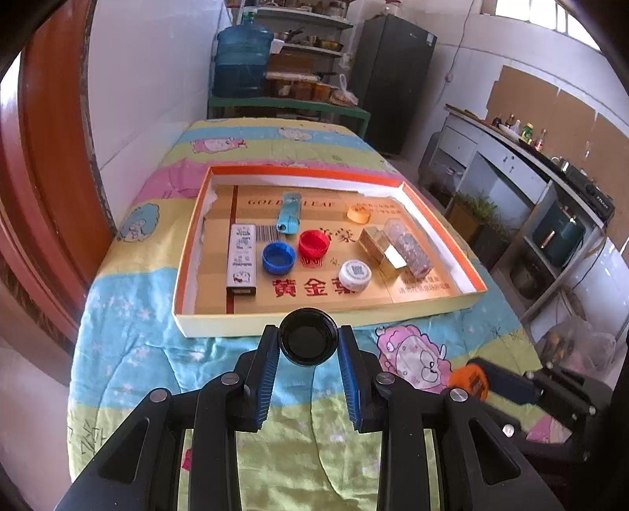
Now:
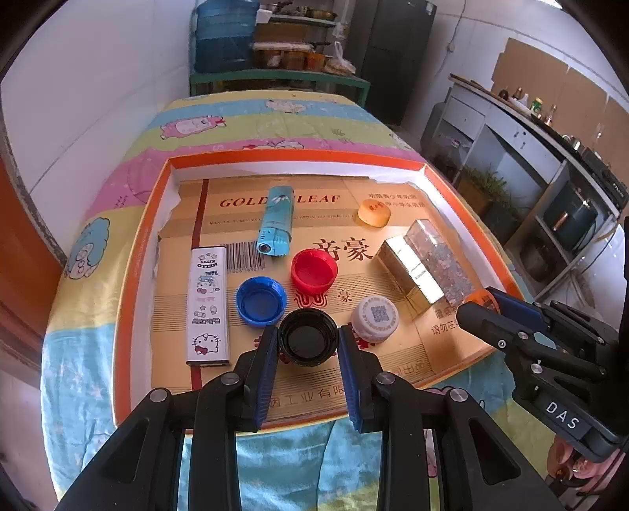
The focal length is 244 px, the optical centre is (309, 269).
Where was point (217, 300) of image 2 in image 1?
[250, 253]
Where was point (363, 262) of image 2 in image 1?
[349, 243]
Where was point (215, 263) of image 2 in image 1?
[248, 233]
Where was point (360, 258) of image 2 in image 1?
[346, 241]
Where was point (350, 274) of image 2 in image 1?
[339, 250]
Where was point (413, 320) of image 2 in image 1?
[384, 282]
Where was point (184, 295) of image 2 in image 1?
[225, 252]
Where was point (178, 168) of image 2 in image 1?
[216, 174]
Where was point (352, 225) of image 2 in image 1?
[342, 221]
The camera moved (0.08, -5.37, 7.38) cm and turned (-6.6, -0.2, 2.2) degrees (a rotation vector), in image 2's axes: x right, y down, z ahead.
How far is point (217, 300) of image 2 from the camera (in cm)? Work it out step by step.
Same point in image 1: (250, 253)
Lens distortion: small
Corrected for the turn = (250, 253) rotated by (6.6, 0.2, -2.2) degrees = (249, 227)
Parallax in y = 227 − 300 = -73 px
Pixels from centre = 227 − 269 = -42 px
Depth = (focal length × move down − pixels from centre × move ahead) / parallax = (244 × (-5.37) − (-42) × 7.38) / (-73) = (-1310.28 − (-309.96)) / (-73) = -1000.32 / (-73) = 13.7 cm
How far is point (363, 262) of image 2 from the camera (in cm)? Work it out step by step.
Same point in image 1: (349, 243)
Lens distortion: small
Corrected for the turn = (349, 243) rotated by (6.6, 0.2, -2.2) degrees = (349, 212)
Parallax in y = 212 − 262 = -50 px
Pixels from centre = 212 − 269 = -57 px
Depth = (focal length × move down − pixels from centre × move ahead) / parallax = (244 × (-5.37) − (-57) × 7.38) / (-50) = (-1310.28 − (-420.66)) / (-50) = -889.62 / (-50) = 17.8 cm
